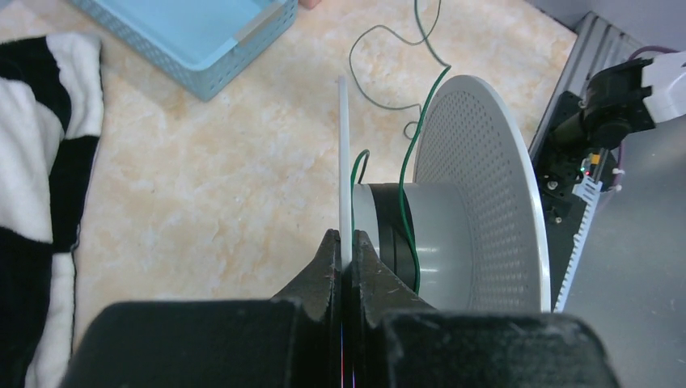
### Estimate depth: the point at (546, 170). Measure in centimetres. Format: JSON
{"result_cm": 52.3}

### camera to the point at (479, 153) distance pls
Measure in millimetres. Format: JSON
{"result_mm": 154}

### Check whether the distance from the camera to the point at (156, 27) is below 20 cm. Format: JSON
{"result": false}

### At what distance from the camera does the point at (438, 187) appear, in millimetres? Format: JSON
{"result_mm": 182}

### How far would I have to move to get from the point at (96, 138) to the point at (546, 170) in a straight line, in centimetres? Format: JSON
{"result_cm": 60.7}

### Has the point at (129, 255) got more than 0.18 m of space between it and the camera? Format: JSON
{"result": true}

